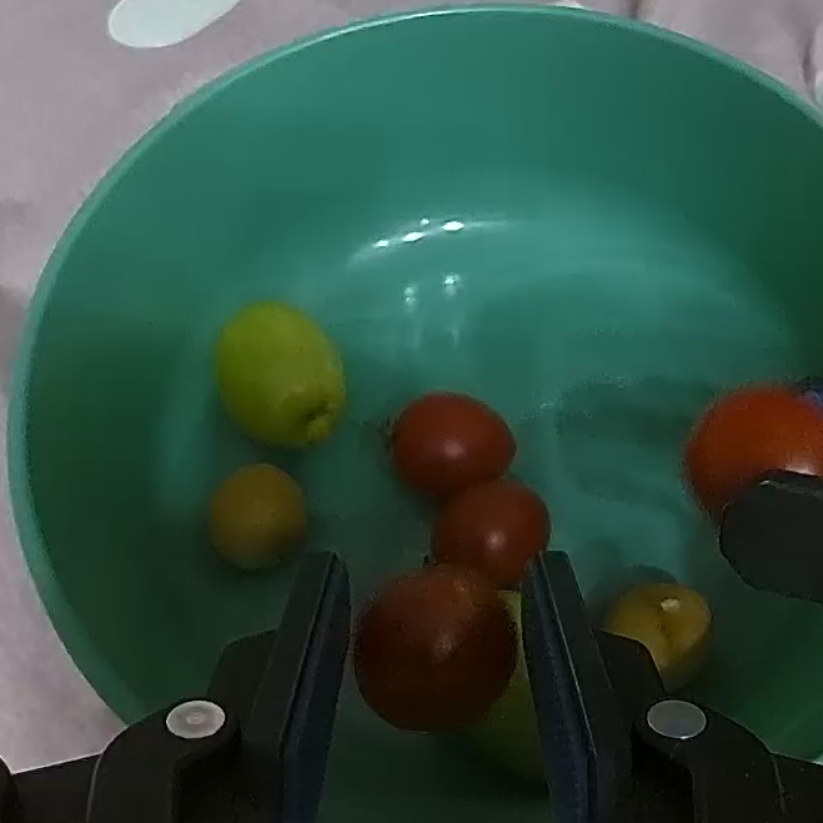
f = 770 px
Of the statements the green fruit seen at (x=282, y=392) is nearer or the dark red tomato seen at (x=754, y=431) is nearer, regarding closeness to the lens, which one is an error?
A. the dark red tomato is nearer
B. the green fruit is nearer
B.
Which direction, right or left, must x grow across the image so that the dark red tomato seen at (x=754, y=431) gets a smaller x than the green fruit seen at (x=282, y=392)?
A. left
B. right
A.
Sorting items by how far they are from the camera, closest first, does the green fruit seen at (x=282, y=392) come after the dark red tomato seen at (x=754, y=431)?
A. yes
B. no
A.
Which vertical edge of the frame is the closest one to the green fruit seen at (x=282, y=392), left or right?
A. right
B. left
B.
